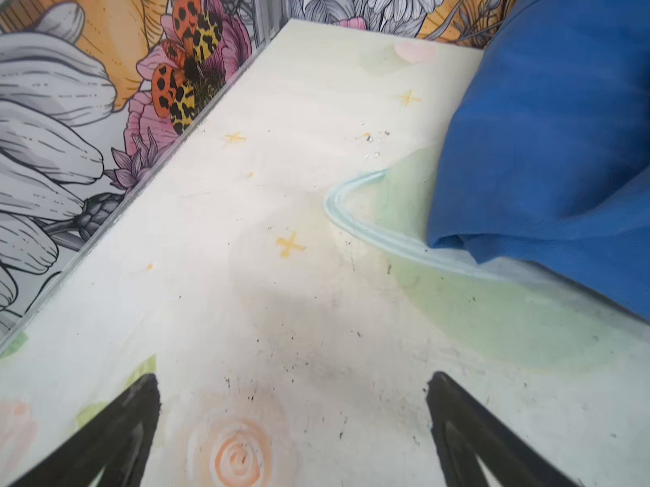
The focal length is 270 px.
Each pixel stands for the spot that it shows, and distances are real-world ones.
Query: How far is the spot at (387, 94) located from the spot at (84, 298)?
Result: 344 millimeters
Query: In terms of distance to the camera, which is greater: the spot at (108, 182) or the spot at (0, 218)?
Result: the spot at (108, 182)
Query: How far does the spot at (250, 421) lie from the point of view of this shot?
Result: 162 millimeters
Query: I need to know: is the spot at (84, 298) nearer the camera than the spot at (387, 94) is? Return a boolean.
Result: true
